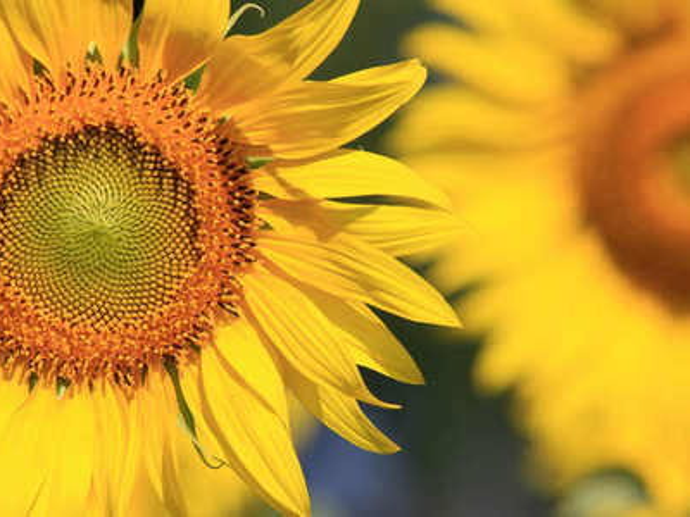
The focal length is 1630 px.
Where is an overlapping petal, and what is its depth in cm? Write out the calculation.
Pixel: (323, 111)
Edges: (235, 140), (425, 78)
Size in the image = √((425 − 235)² + (140 − 78)²) = 200 px
True size ≈ 6.1 cm
Distance = focal length × true size / size in the image = 1630 × 6.1 / 200 = 49.7 cm
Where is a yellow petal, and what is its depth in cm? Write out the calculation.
Pixel: (371, 223)
Edges: (259, 209), (466, 228)
Size in the image = √((466 − 259)² + (228 − 209)²) = 208 px
True size ≈ 6.6 cm
Distance = focal length × true size / size in the image = 1630 × 6.6 / 208 = 51.7 cm
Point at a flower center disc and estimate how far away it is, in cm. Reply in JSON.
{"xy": [100, 224], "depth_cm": 51.9}
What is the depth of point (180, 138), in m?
0.51
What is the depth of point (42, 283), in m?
0.53
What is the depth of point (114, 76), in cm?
50.4
